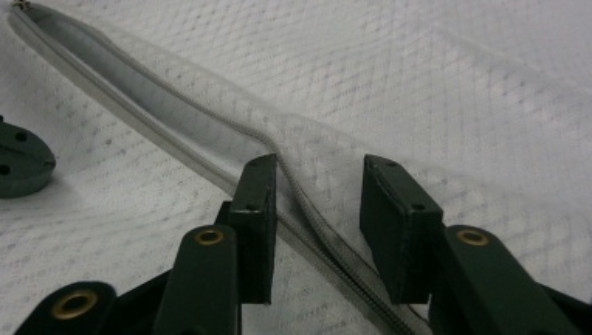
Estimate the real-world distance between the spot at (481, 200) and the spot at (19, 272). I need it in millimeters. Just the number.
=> 140
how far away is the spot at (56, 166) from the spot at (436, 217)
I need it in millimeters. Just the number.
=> 113
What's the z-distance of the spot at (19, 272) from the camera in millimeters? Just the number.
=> 89
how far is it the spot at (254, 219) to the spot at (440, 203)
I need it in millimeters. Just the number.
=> 61
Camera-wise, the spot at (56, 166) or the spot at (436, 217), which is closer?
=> spot at (436, 217)
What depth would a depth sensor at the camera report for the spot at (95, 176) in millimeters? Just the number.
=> 104
